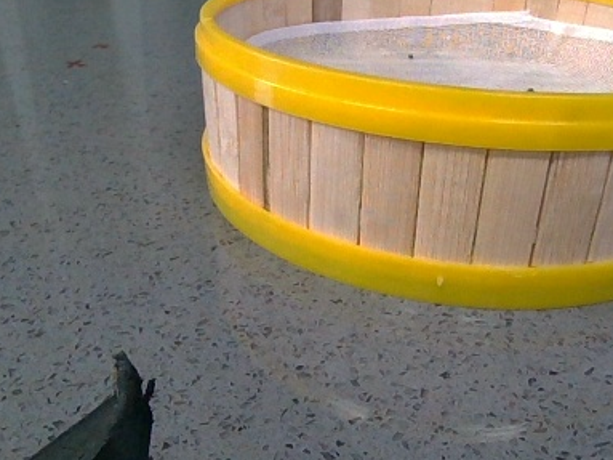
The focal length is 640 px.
Quick one: depth of the surface at <252, 282>? Measure in metres. A rough figure will do. Answer: 0.21 meters
What's the range from the camera to the surface at <501, 459>? Measure in metres. A rough figure will do. Answer: 0.14 meters
Which one is farther, camera-wise: the surface at <269, 48> or the surface at <180, 330>? Answer: The surface at <269, 48>
If you stretched a string from the surface at <269, 48> straight to the surface at <541, 260>, how long would it be? Measure in metres. A rough figure will do. Answer: 0.18 meters
Can you tell me which is farther away, the surface at <69, 231> or the surface at <541, 260>? Answer: The surface at <69, 231>
